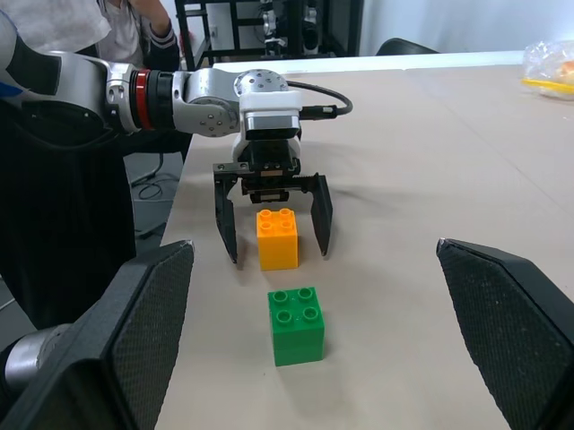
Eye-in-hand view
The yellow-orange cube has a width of 29 mm.
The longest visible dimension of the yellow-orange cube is 45 mm.
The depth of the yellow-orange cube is 260 mm.
